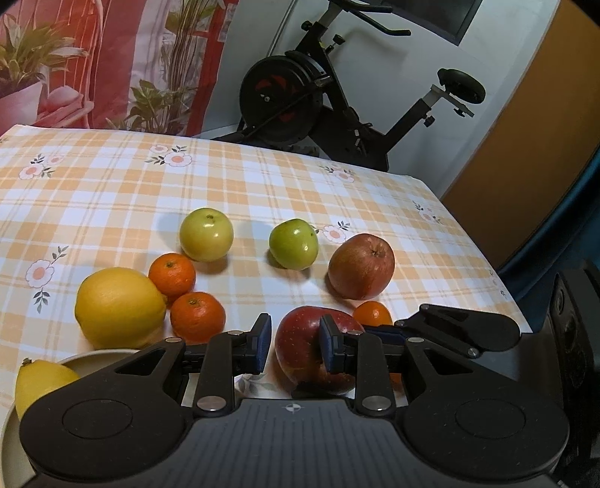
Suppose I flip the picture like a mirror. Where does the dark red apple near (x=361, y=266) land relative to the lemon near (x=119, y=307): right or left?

left

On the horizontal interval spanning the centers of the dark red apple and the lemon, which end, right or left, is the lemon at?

left

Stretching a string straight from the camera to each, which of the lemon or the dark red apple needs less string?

the lemon

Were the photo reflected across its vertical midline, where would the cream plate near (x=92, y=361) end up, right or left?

right

